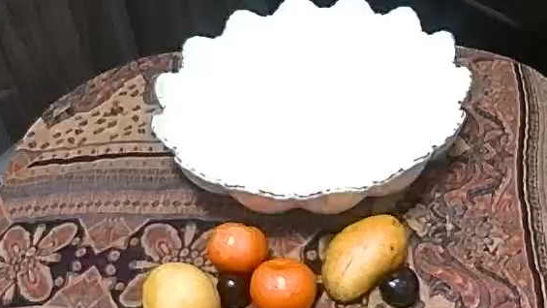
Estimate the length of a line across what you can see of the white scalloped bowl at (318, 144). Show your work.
True size ~ 27.3 cm
Edges: (160, 105), (462, 105)
Apparent size = 462 - 160 = 302 px
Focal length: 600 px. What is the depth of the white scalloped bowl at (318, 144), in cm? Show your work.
Depth = focal length * true size / apparent size = 600 * 27.3 / 302 = 54.2 cm
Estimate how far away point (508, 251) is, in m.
0.456
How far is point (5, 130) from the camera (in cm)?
65.0
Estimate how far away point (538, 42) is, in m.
0.669
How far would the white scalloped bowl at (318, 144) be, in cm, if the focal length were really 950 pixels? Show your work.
Depth = focal length * true size / apparent size = 950 * 27.3 / 302 = 85.9 cm
